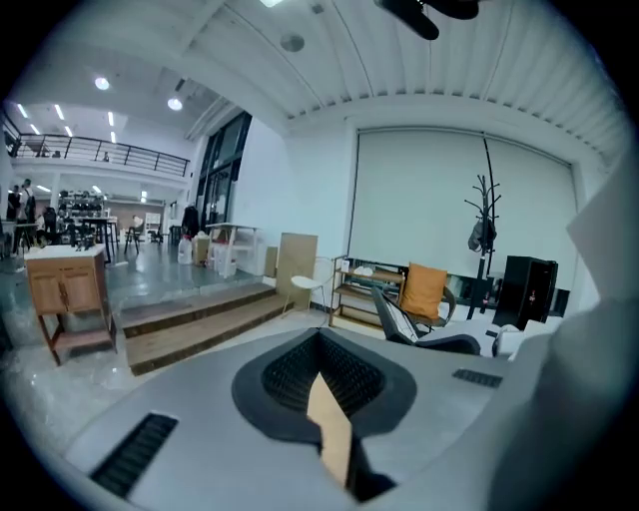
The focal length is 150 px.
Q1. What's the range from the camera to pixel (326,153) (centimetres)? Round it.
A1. Somewhere near 189 centimetres.

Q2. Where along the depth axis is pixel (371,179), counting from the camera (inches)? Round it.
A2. Maybe 72 inches.

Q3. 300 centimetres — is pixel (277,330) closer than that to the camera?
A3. Yep

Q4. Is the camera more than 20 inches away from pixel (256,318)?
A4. Yep

